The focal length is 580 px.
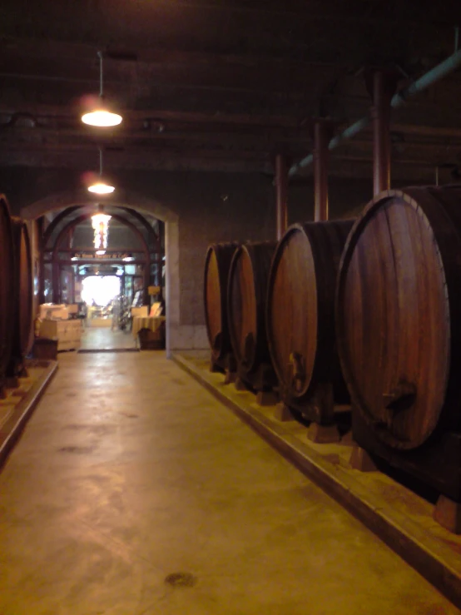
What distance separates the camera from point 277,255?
14.7 ft

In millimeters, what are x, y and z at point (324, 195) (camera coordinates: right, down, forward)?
(1383, -1633, 8484)

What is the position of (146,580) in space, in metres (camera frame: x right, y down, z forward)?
(-0.34, 1.11, 2.36)

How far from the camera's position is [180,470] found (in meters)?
3.79

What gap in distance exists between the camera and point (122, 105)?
7551 millimetres

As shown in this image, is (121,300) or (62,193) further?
(121,300)

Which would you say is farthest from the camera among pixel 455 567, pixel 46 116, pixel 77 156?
pixel 77 156

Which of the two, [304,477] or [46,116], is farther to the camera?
[46,116]

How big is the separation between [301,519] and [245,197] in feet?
27.6

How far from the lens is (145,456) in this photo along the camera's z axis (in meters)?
4.11

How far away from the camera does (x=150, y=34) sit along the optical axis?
5977 millimetres

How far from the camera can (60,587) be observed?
7.59 ft

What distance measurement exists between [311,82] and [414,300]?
5.47m

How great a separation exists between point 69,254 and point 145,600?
69.7 feet

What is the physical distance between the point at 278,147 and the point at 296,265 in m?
5.71

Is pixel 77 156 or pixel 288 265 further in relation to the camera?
pixel 77 156

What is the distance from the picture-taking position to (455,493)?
2436 millimetres

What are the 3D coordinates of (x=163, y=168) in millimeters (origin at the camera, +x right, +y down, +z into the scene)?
(-1219, -2529, 10547)

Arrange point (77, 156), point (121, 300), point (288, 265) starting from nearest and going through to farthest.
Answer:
point (288, 265) → point (77, 156) → point (121, 300)

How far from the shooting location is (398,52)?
6242 millimetres

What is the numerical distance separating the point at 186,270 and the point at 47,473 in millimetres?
7023

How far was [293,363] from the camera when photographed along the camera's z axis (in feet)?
13.2

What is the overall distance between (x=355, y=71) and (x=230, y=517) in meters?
5.40
